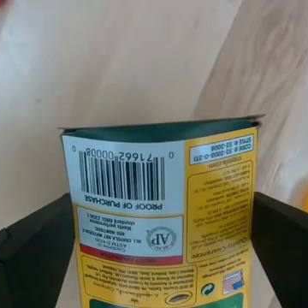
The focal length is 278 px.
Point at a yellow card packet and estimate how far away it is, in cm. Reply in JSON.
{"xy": [159, 217], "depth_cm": 8.5}
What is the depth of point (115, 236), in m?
0.09
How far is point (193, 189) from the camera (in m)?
0.08
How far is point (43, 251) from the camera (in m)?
0.07
